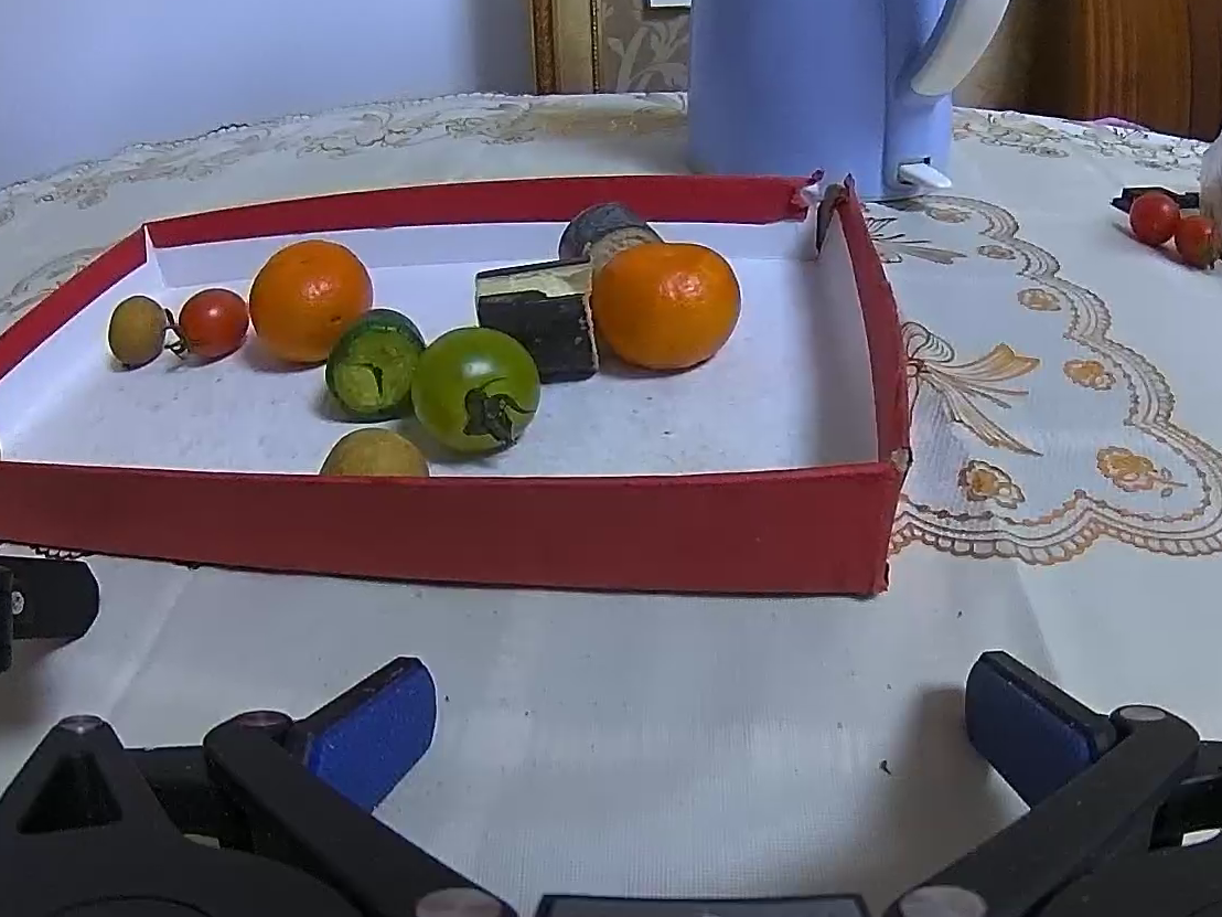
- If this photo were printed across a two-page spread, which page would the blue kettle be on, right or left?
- right
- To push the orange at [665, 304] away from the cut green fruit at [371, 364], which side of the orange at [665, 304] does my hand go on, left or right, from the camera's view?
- left
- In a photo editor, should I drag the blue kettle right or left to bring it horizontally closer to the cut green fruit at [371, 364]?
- left
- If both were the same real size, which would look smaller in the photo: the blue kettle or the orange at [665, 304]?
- the blue kettle
